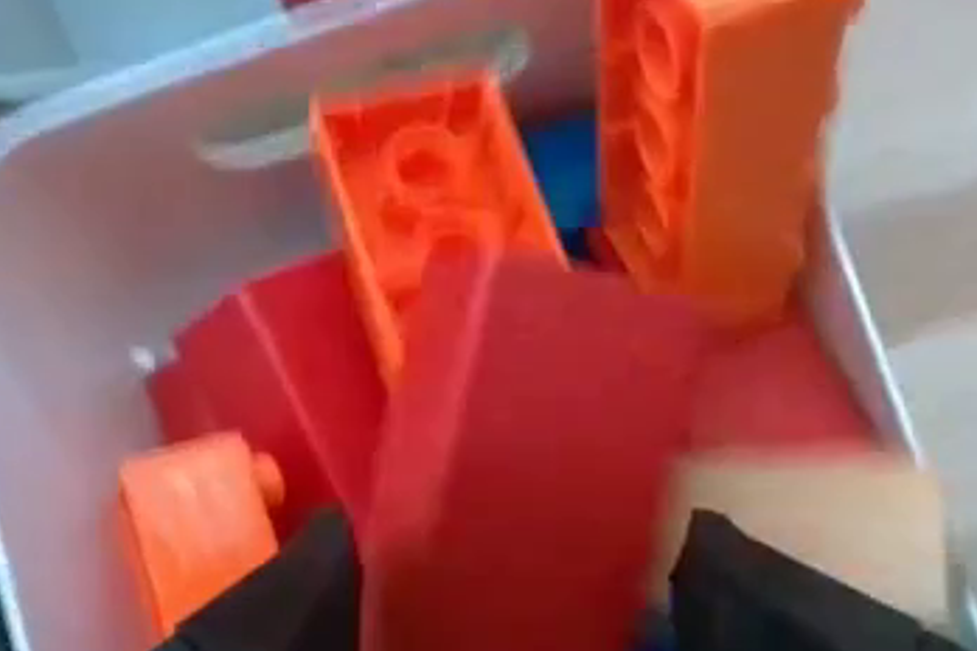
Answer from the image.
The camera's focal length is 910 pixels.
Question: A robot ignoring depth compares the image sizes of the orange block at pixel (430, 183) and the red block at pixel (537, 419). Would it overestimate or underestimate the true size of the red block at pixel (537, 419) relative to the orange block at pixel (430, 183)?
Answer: overestimate

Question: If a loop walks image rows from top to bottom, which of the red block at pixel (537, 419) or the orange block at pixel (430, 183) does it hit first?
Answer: the orange block

